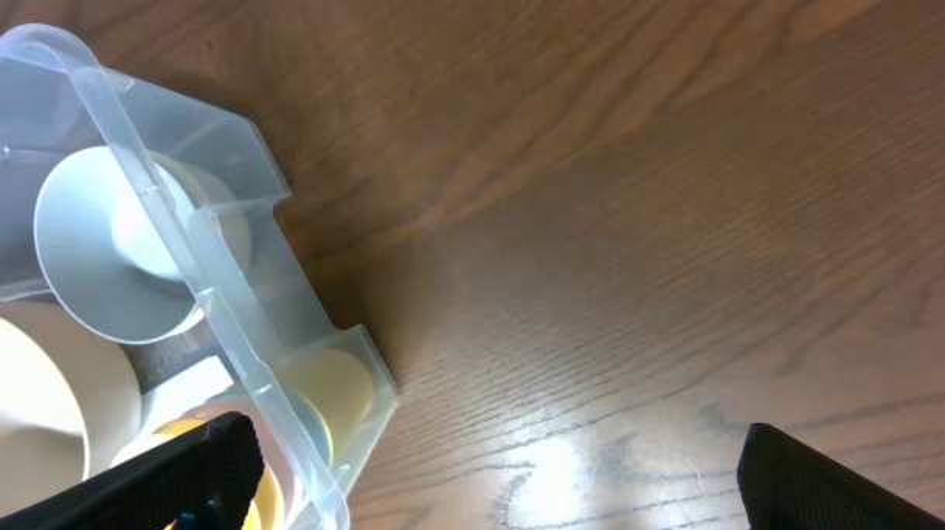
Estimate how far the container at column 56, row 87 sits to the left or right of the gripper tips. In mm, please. Lining my fingers up with the container at column 56, row 87 takes a sideways move of 222mm left.
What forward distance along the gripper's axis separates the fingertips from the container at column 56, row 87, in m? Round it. The gripper's remaining advance to be level with the container at column 56, row 87 is 0.20m.
